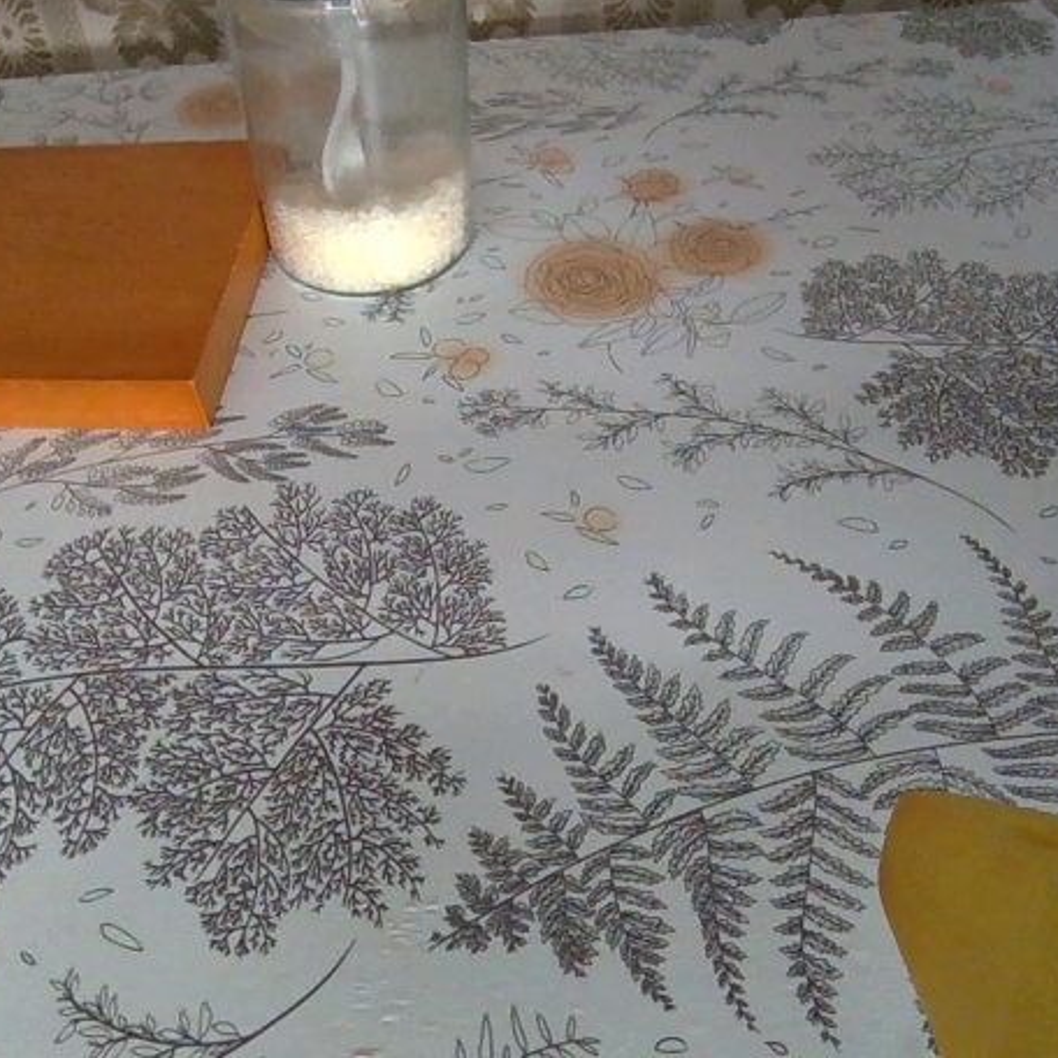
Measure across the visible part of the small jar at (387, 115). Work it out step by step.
Actual span ≈ 6.2 cm
Endpoints: (247, 121), (467, 112)
Span in the image = √((467 − 247)² + (121 − 112)²) = 220 px
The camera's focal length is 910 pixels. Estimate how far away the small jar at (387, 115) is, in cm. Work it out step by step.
Depth = focal length × actual span / span in the image = 910 × 6.2 / 220 = 25.6 cm
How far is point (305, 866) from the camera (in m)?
0.17
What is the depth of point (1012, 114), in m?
0.32
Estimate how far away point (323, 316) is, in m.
0.27
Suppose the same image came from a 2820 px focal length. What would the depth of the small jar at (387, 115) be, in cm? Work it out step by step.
Depth = focal length × actual span / span in the image = 2820 × 6.2 / 220 = 79.5 cm
